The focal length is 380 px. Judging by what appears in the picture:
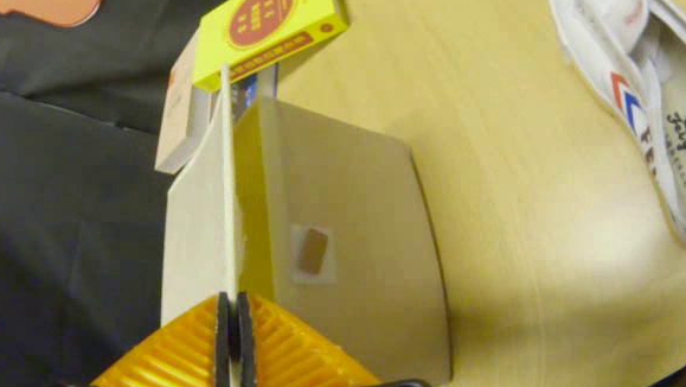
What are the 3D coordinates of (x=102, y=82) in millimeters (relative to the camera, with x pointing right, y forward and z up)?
(-649, 848, 333)

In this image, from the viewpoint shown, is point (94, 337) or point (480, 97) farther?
point (94, 337)

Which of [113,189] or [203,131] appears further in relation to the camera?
[113,189]

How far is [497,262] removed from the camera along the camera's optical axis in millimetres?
284

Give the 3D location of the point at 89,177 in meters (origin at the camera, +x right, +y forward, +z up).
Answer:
(-0.697, 0.898, 0.026)

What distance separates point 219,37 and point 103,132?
653 millimetres

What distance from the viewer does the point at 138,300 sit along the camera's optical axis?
3.026ft

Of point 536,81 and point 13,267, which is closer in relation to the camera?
point 536,81

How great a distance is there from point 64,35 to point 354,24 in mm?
746

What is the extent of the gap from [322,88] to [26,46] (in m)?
0.838

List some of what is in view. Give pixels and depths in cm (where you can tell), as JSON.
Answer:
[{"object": "table", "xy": [483, 46], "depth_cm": 32.3}, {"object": "lid", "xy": [200, 213]}]

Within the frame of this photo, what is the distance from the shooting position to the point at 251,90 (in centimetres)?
57.0

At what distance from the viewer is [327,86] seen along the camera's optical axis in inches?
19.83

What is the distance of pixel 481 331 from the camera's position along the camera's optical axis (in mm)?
276

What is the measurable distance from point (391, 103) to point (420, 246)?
189 mm

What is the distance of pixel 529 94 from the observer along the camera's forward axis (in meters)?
0.283

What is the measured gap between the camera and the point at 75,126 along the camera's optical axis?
887mm

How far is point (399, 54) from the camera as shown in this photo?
40.9 cm
